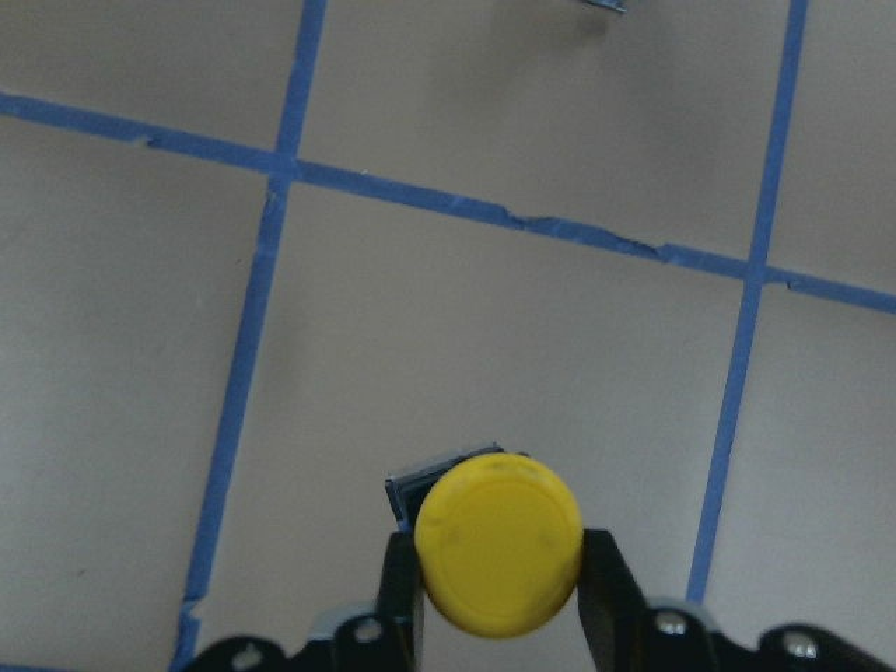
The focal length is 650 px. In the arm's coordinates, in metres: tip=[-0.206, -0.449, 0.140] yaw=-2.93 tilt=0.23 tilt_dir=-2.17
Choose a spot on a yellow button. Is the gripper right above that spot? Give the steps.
Yellow button: pixel (499, 543)
Where the gripper would land: (498, 570)
Offset right in the picture ≈ -0.003 m
Offset up in the picture ≈ 0.011 m
Picture right, in the arm's axes = (cos(yaw), sin(yaw)) = (cos(-2.93), sin(-2.93)) = (-0.978, -0.210)
Picture up, in the arm's axes = (-sin(yaw), cos(yaw)) = (0.210, -0.978)
Move = offset right × picture right + offset up × picture up = -0.003 × (-0.978, -0.210) + 0.011 × (0.210, -0.978) = (0.005, -0.010) m
Target = tip + move = (-0.206, -0.449) + (0.005, -0.010) = (-0.201, -0.459) m
Distance to move = √(0.005² + (-0.010)²) = 0.011 m
Lined up (within 0.02 m)? 0.011 < 0.02, so yes
